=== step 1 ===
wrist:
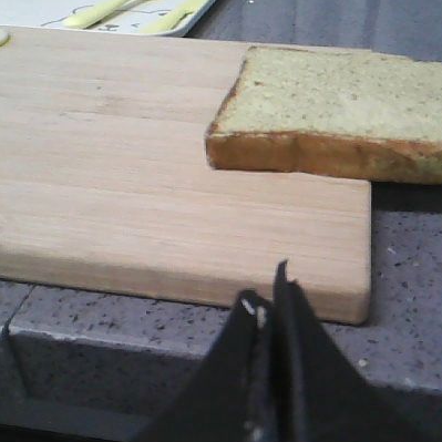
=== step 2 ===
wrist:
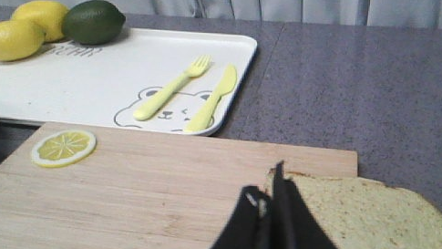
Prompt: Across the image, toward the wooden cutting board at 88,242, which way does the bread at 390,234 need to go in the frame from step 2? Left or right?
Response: left

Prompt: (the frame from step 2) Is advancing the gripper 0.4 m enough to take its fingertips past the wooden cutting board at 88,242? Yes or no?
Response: Yes

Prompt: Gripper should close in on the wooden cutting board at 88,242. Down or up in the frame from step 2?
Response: down

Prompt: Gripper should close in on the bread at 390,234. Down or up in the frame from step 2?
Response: down

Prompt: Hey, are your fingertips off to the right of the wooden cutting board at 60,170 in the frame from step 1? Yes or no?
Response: Yes

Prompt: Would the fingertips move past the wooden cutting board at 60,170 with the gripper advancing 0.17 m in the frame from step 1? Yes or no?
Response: Yes

